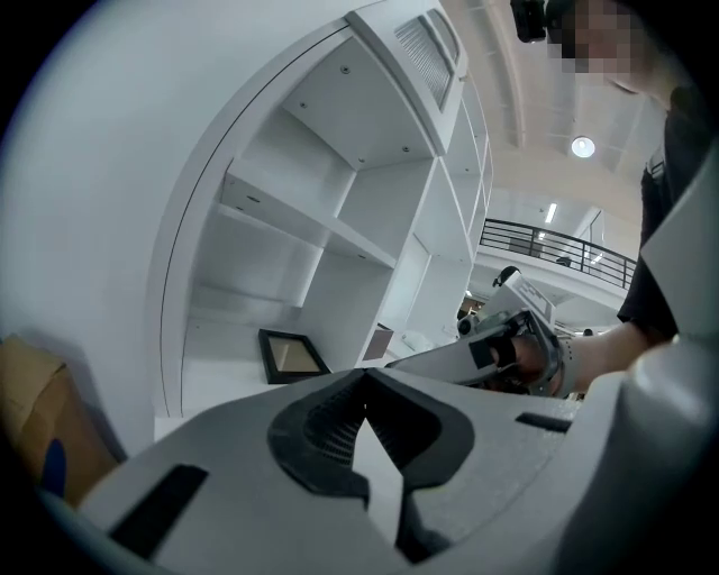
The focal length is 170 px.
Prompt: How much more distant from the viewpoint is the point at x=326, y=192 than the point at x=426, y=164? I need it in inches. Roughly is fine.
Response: 5 inches.

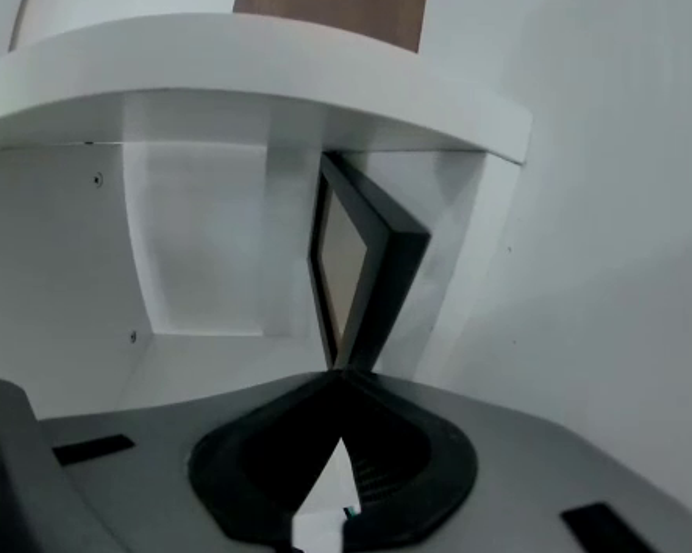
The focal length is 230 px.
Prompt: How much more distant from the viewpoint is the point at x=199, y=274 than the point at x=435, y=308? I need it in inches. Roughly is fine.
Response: 8 inches.

